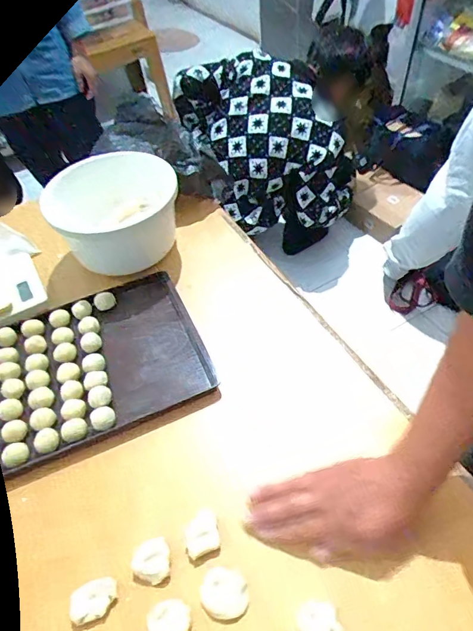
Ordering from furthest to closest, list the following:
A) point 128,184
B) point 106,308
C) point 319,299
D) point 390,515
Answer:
point 319,299 > point 128,184 > point 106,308 > point 390,515

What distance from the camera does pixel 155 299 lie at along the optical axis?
708mm

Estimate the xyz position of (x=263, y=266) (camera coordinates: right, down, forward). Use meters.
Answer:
(0.048, -0.087, 0.807)

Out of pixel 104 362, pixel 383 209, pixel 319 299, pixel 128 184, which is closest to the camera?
pixel 104 362

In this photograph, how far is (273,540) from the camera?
1.555ft

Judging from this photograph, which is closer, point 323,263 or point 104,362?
point 104,362

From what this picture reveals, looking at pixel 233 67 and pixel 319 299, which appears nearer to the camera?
pixel 233 67

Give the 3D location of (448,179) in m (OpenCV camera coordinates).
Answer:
(0.581, -0.373, 1.249)

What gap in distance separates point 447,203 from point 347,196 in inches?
17.69

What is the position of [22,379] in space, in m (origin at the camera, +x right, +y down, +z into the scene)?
(-0.299, 0.089, 0.635)

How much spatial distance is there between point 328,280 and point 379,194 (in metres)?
0.472

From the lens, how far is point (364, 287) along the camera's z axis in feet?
5.547

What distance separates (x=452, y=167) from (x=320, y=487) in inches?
41.91

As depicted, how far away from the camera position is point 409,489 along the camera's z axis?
448 mm

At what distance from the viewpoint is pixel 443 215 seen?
1332 mm

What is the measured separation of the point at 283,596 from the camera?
0.443 m

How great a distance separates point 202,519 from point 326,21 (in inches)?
73.93

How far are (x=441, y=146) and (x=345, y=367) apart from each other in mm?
1536

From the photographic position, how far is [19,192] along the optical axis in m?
2.106

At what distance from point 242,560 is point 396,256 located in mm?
1282

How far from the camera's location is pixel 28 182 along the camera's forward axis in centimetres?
225.4

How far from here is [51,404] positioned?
0.607 m
